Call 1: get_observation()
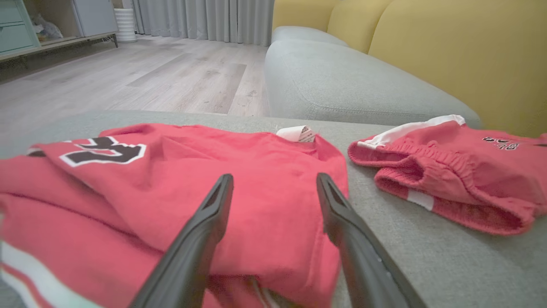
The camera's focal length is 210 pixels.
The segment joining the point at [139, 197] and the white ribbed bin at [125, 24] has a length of three hundred nineteen centimetres.
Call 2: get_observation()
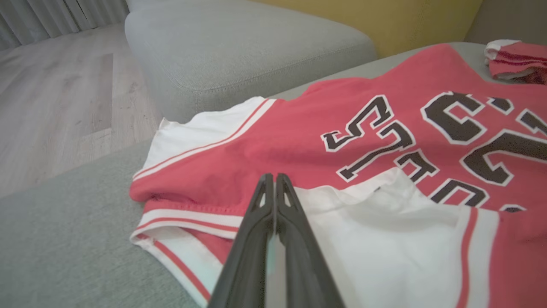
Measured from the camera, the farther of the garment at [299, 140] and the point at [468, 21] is the point at [468, 21].
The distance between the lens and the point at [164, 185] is fourteen centimetres.
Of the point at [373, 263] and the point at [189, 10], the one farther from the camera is the point at [189, 10].
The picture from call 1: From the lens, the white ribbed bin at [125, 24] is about two hundred thirty-one centimetres away.
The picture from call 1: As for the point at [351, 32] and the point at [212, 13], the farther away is the point at [212, 13].
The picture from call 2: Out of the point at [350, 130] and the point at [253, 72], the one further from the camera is the point at [253, 72].
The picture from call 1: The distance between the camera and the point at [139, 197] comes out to ten centimetres.
